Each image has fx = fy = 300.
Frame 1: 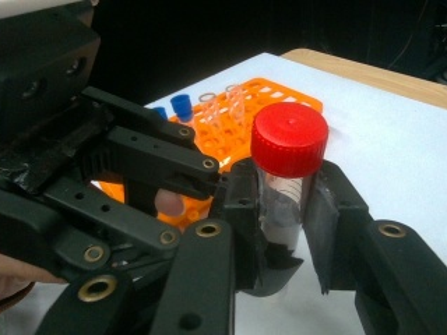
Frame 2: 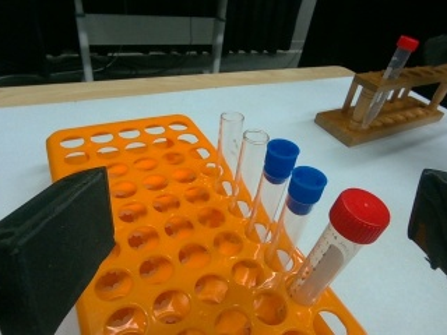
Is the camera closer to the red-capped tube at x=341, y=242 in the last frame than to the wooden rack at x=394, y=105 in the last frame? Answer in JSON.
{"answer": true}
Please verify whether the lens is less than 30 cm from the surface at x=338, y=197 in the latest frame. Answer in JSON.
{"answer": true}
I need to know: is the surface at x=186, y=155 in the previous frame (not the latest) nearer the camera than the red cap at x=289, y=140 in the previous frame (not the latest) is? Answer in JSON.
{"answer": false}
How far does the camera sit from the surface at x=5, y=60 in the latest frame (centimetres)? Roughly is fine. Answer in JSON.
{"answer_cm": 153}
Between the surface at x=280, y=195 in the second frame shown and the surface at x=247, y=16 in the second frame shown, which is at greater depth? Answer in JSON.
{"answer": "surface at x=247, y=16 in the second frame shown"}
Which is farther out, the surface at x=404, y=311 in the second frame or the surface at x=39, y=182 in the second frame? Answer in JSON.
{"answer": "surface at x=39, y=182 in the second frame"}
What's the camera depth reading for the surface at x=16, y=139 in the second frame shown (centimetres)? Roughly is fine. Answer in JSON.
{"answer_cm": 31}
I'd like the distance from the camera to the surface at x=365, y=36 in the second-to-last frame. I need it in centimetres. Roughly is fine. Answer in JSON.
{"answer_cm": 138}
